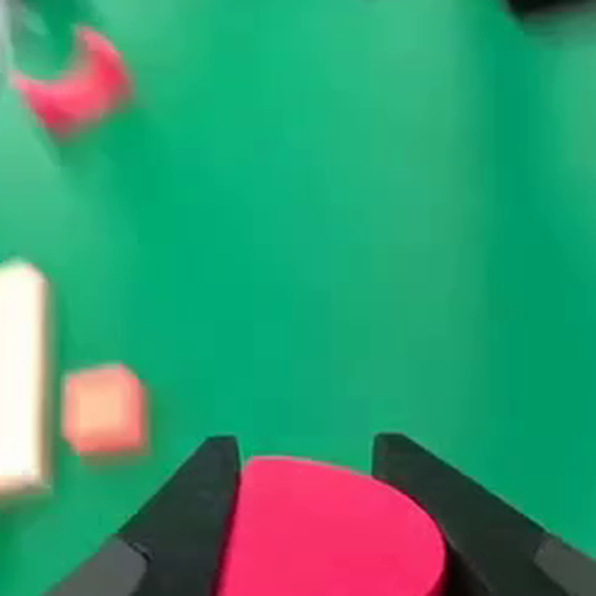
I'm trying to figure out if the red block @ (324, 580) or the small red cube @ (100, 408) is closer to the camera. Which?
Pretty sure it's the red block.
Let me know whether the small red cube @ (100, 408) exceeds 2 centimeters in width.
yes
